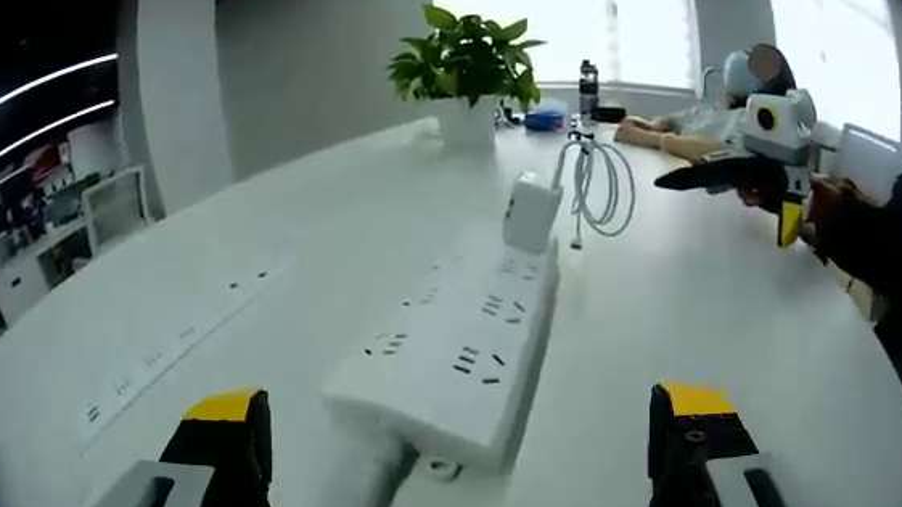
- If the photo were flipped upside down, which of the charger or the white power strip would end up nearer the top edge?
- the white power strip
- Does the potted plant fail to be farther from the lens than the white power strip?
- no
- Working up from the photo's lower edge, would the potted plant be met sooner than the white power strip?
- no
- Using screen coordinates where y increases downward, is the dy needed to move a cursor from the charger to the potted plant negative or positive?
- negative
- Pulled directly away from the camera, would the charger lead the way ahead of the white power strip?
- yes
